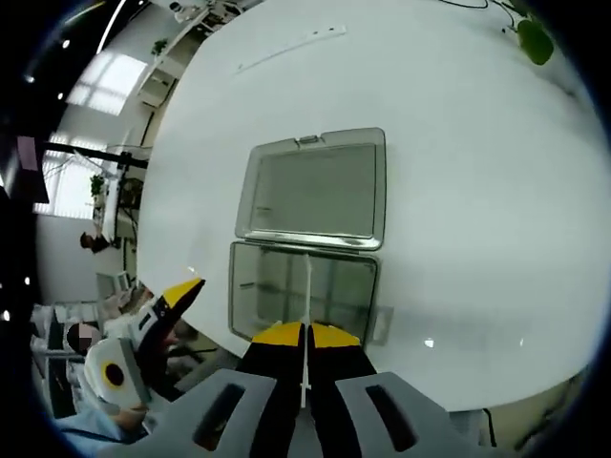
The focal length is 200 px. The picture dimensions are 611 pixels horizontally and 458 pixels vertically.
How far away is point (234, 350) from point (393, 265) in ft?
0.91

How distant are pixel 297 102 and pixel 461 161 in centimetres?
22.9

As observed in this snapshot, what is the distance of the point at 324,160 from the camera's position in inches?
7.76

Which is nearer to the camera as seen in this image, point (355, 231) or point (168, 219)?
point (355, 231)

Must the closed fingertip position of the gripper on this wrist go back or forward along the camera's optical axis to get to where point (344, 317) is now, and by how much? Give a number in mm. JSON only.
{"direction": "forward", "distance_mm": 74}

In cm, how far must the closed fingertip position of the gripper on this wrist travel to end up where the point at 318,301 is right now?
9.1

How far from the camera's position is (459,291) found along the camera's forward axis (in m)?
0.15

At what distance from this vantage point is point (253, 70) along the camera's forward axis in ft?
1.02

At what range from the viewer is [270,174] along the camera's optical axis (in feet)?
0.74

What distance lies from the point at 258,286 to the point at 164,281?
33.5 cm

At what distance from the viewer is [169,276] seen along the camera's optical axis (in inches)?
15.48

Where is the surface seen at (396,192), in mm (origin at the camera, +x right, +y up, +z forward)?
(90, 41, 185)

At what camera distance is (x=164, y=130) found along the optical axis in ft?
1.71

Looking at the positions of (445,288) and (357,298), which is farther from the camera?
(357,298)

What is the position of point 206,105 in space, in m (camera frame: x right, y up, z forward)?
(-0.245, 0.315, 0.381)

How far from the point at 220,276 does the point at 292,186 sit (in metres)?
0.19

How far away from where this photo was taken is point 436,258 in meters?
0.16

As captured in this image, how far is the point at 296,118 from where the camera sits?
24.7 cm

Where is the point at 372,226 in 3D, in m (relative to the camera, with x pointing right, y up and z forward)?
(0.056, 0.006, 0.164)

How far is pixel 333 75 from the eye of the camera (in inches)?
8.83

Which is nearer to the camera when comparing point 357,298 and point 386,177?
point 386,177

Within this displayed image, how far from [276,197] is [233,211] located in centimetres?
10.4

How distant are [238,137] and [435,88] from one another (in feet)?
1.01

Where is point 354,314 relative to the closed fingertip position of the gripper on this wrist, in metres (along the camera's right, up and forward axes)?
(0.046, -0.023, 0.069)

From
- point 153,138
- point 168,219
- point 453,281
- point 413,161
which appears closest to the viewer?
point 453,281

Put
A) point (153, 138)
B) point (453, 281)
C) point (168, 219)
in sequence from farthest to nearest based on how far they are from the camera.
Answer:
point (153, 138), point (168, 219), point (453, 281)

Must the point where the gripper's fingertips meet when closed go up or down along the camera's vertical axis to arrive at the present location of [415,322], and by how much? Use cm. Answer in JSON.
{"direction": "down", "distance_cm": 2.7}
